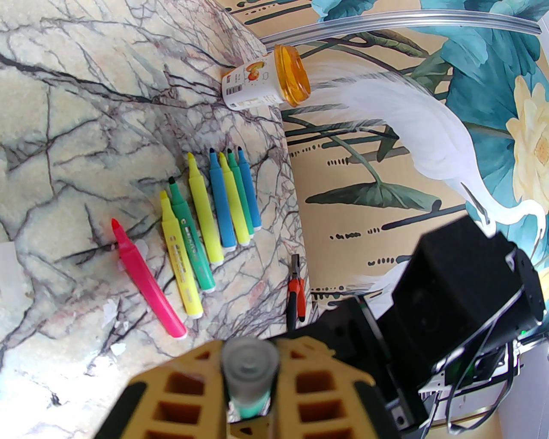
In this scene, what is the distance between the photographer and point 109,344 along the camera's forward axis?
0.565 ft

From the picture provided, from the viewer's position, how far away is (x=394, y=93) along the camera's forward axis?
23.48 inches

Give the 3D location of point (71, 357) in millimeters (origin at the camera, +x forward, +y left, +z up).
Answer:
(140, 117, -97)

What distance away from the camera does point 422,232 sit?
633mm

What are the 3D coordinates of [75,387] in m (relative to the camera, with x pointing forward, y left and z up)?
(0.134, 0.116, -0.119)

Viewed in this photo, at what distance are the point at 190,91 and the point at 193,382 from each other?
31.2 cm

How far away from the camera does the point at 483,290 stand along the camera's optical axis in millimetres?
64

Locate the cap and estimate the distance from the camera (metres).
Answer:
(249, 366), 0.066 metres

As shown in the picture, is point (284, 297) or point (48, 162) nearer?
point (48, 162)

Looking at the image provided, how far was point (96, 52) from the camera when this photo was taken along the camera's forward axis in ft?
0.603

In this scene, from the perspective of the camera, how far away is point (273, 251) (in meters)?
0.490

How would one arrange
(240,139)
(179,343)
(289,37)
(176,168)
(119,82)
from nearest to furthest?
(119,82)
(179,343)
(176,168)
(240,139)
(289,37)

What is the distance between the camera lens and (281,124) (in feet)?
2.122

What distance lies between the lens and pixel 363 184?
67.5 centimetres

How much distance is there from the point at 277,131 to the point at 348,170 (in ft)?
0.703

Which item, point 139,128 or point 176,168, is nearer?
point 139,128

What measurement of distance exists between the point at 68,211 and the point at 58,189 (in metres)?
0.016

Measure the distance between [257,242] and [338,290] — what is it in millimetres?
427
